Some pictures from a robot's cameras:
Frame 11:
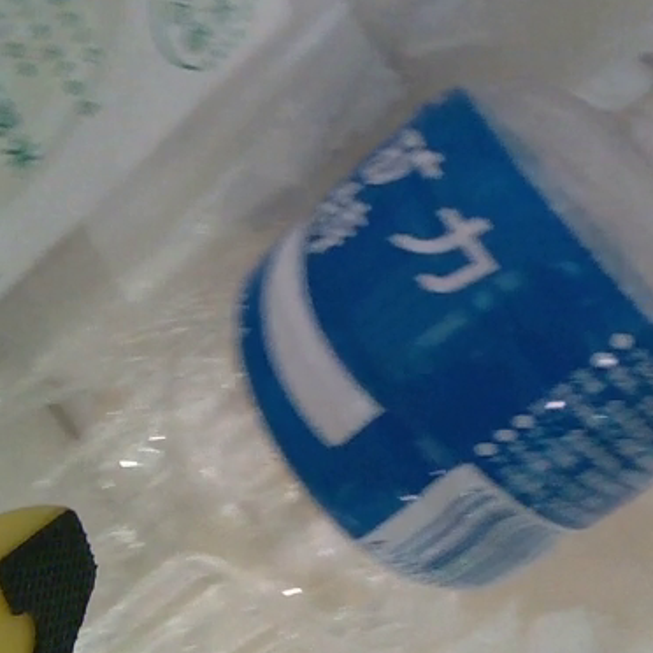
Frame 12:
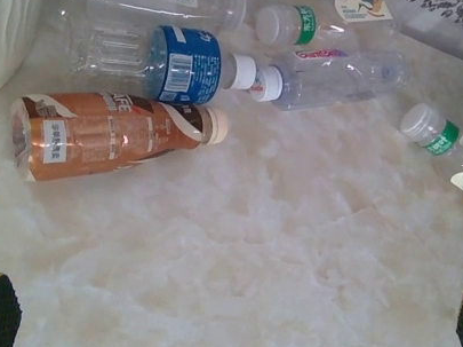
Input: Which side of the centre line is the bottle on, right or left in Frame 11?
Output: Right
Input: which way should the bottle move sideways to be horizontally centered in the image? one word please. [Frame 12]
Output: Left
